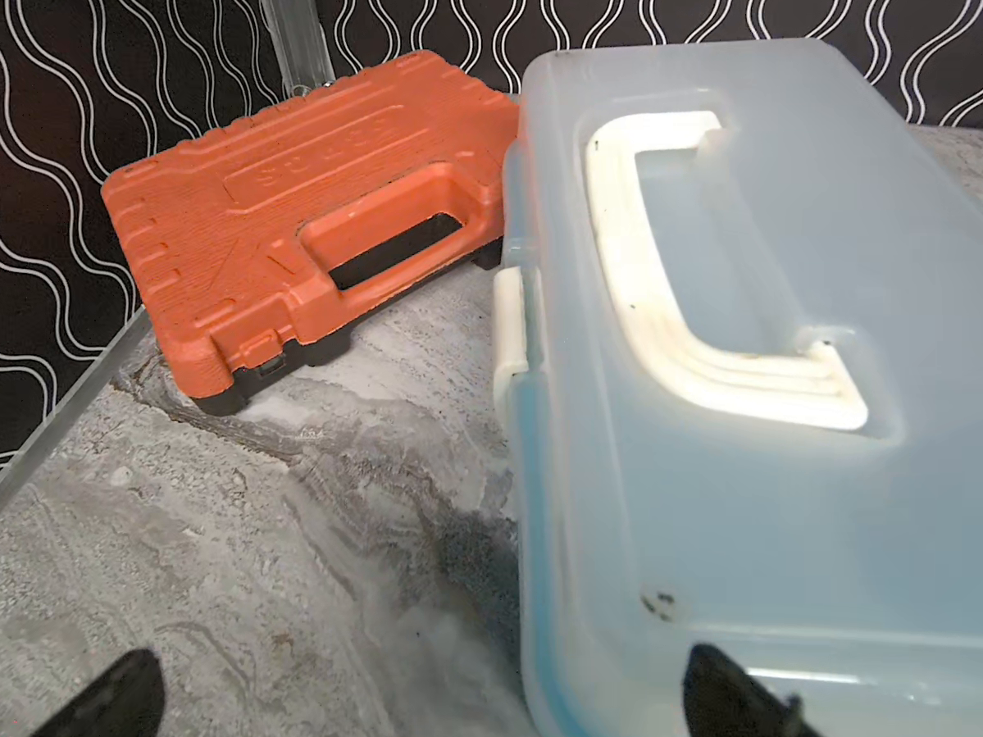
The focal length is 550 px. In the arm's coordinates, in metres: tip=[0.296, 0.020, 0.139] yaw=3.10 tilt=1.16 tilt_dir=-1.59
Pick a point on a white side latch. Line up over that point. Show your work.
White side latch: pixel (511, 324)
Spot straight below the gripper: (450, 714)
Offset right in the image: about 0.026 m
Offset up in the image: about 0.091 m
Image right, in the arm's axes = (cos(yaw), sin(yaw)) = (cos(3.10), sin(3.10)) = (-0.999, 0.042)
Image up, in the arm's axes = (-sin(yaw), cos(yaw)) = (-0.042, -0.999)
Move = offset right * image right + offset up * image up = 0.026 * (-0.999, 0.042) + 0.091 * (-0.042, -0.999) = (-0.030, -0.090) m
New position = tip + move = (0.296, 0.020) + (-0.030, -0.090) = (0.266, -0.070) m
Length of the move = sqrt((-0.030)^2 + (-0.090)^2) = 0.095 m
Lined up already (within 0.02 m)? 0.095 >= 0.02, so no
